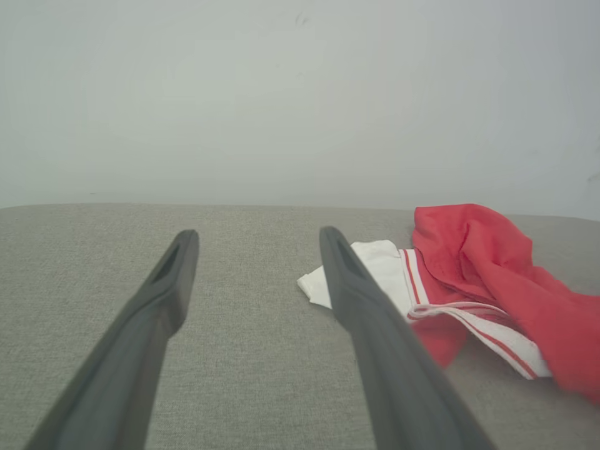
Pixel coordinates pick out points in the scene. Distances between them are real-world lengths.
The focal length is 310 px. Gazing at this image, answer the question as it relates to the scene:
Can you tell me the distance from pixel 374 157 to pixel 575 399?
468mm

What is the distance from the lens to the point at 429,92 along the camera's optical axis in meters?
0.573

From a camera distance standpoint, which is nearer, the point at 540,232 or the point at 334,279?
the point at 334,279

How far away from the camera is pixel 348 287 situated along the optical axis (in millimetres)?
81

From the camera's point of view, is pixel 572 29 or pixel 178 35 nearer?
pixel 178 35

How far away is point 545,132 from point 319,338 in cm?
69.9

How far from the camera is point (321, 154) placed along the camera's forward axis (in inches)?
23.68

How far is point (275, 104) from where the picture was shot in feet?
1.761

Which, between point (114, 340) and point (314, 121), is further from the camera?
point (314, 121)

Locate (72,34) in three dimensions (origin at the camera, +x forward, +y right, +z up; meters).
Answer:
(0.428, -0.351, 0.296)

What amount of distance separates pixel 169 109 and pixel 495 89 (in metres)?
0.604

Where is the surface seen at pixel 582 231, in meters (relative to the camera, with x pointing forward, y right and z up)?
(0.523, 0.460, -0.011)

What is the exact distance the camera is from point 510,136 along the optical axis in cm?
65.3

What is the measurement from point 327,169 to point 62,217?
1.484 ft

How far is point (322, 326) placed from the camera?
27.0 cm

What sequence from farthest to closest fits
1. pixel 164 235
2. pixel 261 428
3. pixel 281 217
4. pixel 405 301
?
pixel 281 217, pixel 164 235, pixel 405 301, pixel 261 428

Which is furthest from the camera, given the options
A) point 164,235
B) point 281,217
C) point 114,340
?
point 281,217

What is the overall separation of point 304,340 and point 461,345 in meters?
0.133

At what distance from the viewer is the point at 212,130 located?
21.39 inches

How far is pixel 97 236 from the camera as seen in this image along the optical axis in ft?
1.122

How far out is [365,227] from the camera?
0.429 metres

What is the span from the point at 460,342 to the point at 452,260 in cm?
10.6

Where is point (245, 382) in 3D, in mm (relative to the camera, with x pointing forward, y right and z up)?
(219, -39, -113)
